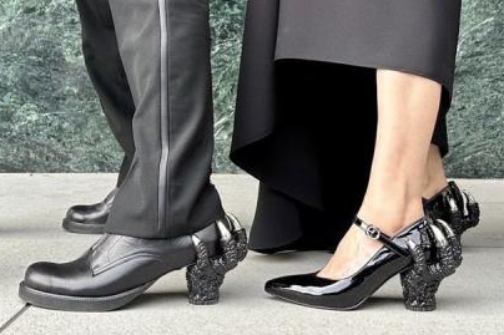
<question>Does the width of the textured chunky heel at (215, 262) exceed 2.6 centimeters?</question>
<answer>yes</answer>
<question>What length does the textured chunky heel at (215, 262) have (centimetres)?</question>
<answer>12</answer>
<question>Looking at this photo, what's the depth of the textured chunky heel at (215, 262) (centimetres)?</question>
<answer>192</answer>
